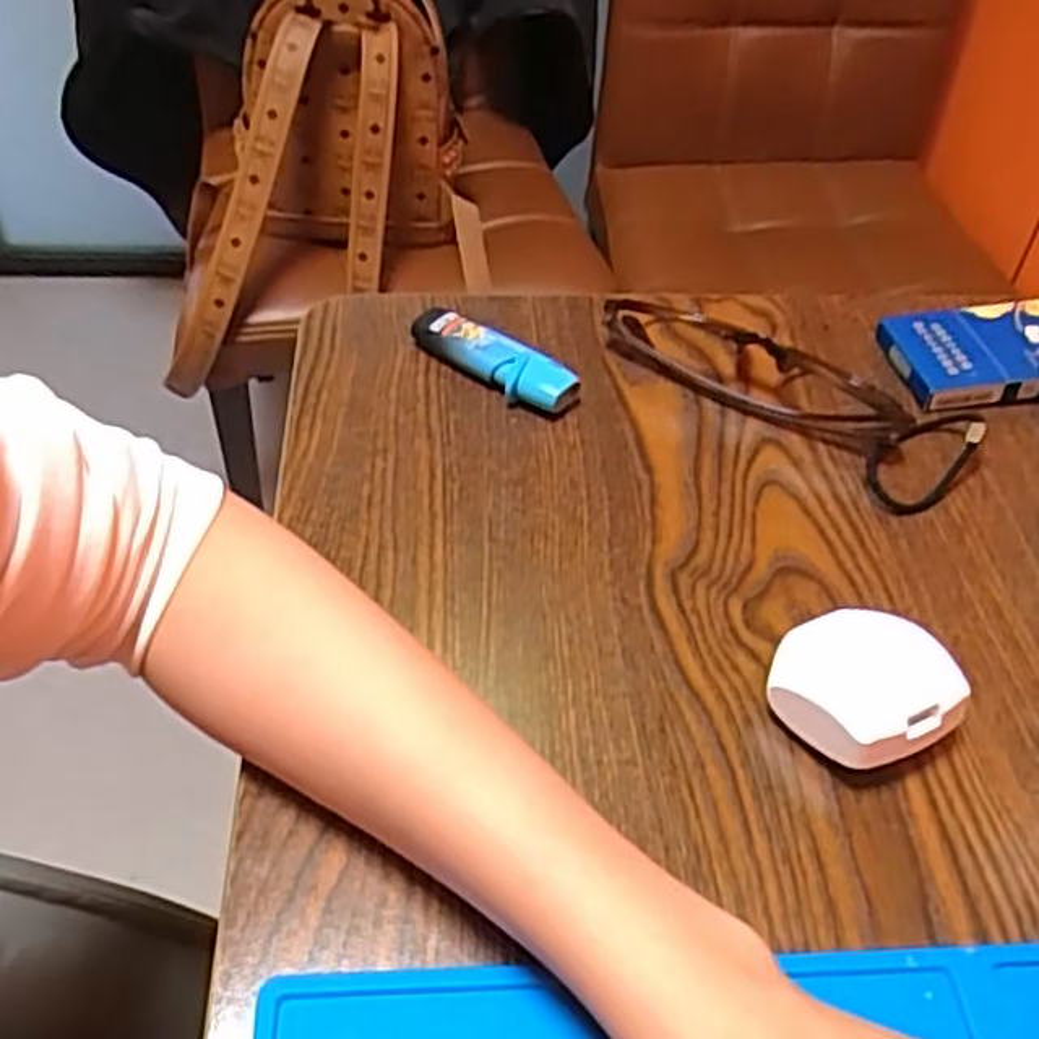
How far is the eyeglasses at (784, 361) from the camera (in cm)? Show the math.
Opposite edges: (603, 306), (903, 431)
Physical span ≈ 14.6 cm
Span in the image = sqrt((903 - 603)^2 + (431 - 306)^2) = 325 px
Focal length ≈ 1050 px
Depth = focal length * physical span / span in the image = 1050 * 14.6 / 325 = 47.2 cm
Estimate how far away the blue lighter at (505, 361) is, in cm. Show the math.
Opposite edges: (415, 318), (572, 404)
Physical span ≈ 7.9 cm
Span in the image = sqrt((572 - 415)^2 + (404 - 318)^2) = 179 px
Depth = focal length * physical span / span in the image = 1050 * 7.9 / 179 = 46.3 cm
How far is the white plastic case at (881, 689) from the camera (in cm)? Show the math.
Opposite edges: (765, 690), (971, 690)
Physical span ≈ 6.7 cm
Span in the image = 971 - 765 = 206 px
Depth = focal length * physical span / span in the image = 1050 * 6.7 / 206 = 34.2 cm
